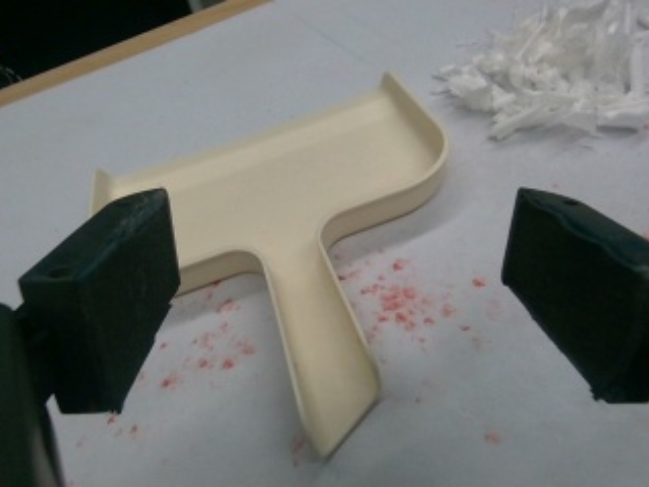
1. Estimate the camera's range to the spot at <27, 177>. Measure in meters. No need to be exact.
About 0.28m from the camera.
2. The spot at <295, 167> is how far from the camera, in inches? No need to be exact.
It's about 10in away.
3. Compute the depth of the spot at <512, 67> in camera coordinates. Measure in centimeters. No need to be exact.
Estimated at 28cm.
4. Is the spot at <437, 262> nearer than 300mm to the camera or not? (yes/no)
yes
